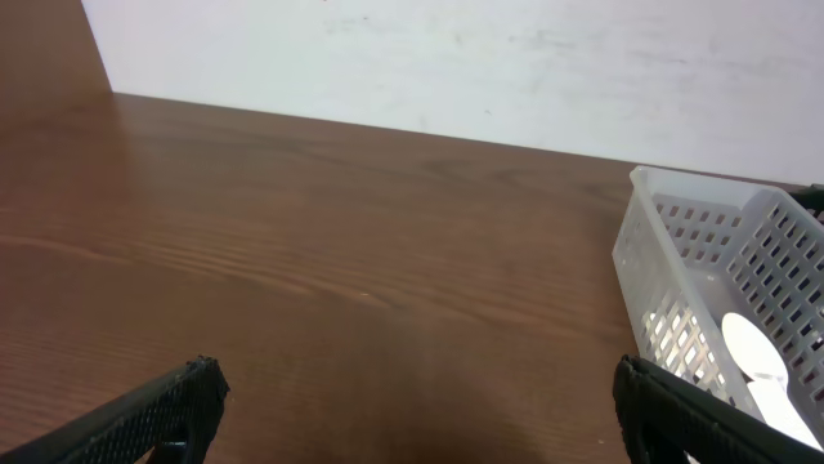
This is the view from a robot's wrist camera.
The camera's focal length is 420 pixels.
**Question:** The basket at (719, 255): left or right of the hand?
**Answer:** For the basket at (719, 255), it's right.

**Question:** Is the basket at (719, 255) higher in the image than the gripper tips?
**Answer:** Yes.

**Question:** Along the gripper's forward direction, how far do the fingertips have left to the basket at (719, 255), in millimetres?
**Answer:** 269 mm.

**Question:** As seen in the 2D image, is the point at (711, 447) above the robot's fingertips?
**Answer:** No.

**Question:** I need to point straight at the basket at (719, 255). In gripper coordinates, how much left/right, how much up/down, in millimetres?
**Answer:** It's 286 mm to the right and 118 mm down.

